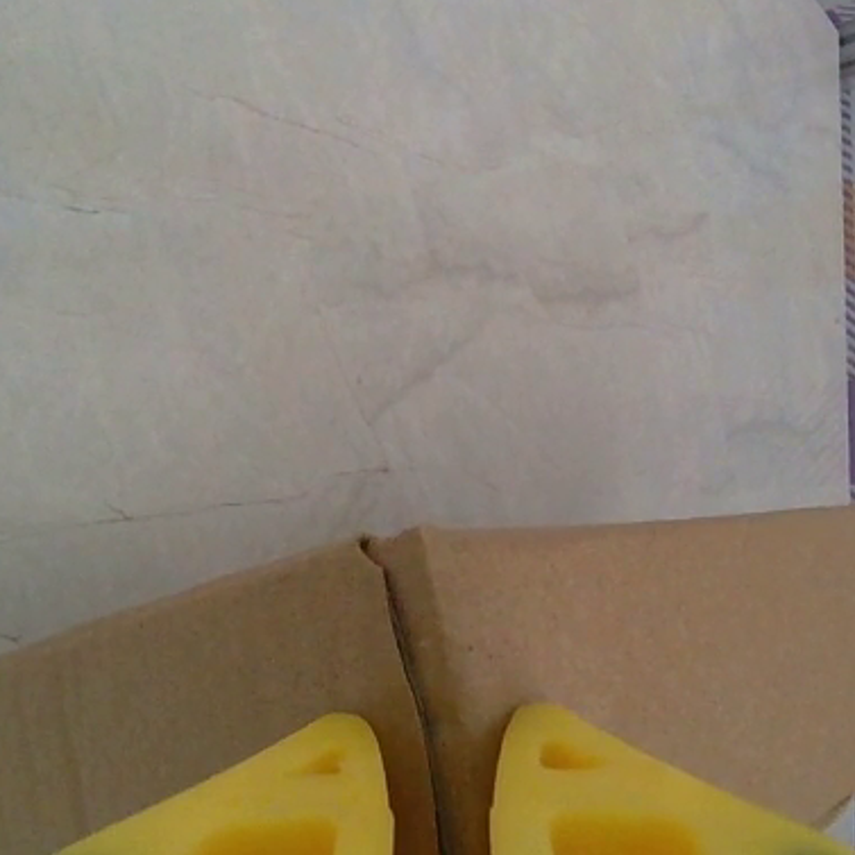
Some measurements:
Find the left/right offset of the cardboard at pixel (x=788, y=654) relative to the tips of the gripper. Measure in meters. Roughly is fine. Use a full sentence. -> To be in line with the cardboard at pixel (x=788, y=654), the fingertips should slide 0.06 m to the right.
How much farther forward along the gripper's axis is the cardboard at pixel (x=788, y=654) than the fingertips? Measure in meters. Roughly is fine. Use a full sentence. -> For the fingertips to be even with the cardboard at pixel (x=788, y=654), the arm must advance 0.05 m.
